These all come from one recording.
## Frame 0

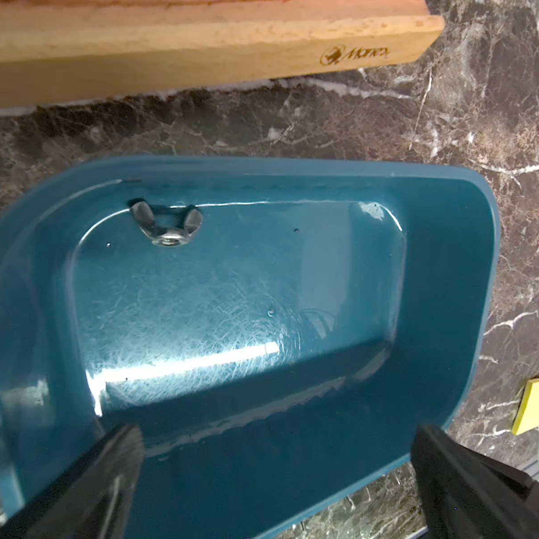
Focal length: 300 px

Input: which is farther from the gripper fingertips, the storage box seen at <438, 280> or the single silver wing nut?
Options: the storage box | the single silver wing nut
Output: the storage box
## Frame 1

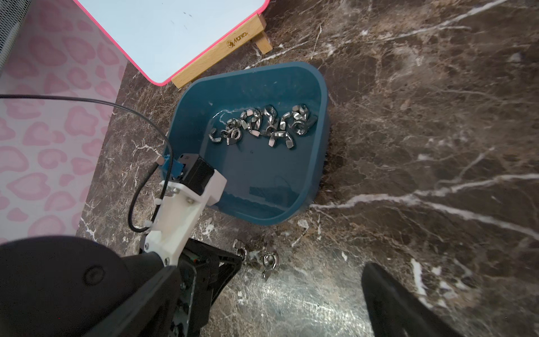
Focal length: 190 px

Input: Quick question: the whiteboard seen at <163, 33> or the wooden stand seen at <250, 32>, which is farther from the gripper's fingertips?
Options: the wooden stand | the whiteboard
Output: the whiteboard
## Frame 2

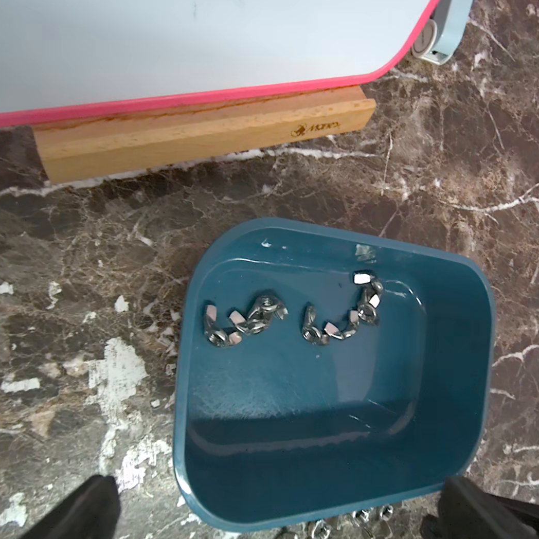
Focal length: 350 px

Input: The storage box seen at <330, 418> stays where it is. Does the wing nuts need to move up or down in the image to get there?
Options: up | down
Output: down
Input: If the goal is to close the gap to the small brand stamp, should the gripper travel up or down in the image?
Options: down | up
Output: up
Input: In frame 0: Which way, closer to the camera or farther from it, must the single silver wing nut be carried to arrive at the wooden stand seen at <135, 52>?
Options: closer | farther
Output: closer
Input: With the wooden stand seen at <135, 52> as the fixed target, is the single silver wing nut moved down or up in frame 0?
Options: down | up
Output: up
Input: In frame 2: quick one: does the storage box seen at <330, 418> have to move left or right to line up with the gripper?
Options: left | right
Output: left
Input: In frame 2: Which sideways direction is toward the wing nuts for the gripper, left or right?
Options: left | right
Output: left
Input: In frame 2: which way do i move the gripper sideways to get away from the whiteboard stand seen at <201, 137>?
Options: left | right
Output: right
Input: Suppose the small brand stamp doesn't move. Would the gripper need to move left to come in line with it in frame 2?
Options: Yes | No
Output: No
